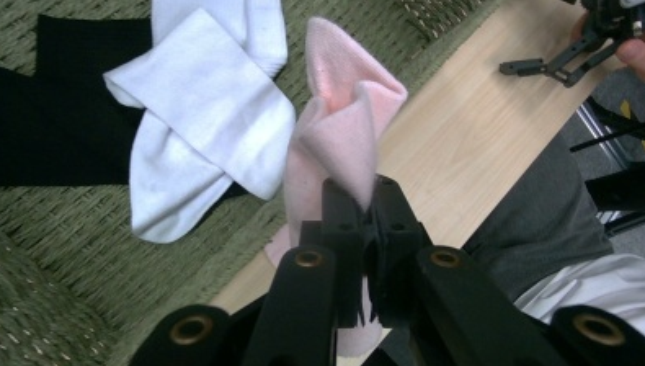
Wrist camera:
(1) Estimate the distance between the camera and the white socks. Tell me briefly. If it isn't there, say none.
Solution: Maybe 0.264 m.
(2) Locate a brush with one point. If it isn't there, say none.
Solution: none
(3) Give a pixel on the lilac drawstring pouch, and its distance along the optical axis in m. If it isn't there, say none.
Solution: none
